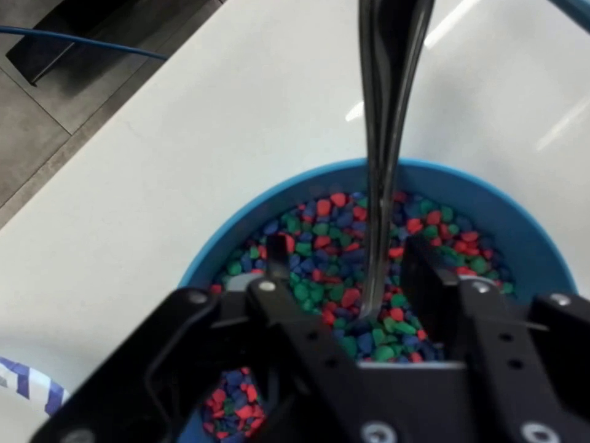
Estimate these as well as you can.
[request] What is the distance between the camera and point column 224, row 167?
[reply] Looks like 225 mm.
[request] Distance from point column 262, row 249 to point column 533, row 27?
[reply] Best guess: 184 mm.
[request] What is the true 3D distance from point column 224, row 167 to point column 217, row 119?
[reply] It comes to 24 mm.
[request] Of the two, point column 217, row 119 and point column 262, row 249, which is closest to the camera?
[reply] Point column 262, row 249 sits closer.
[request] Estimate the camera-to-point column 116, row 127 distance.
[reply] Close to 216 mm.
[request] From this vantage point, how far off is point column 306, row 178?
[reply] It's about 169 mm away.
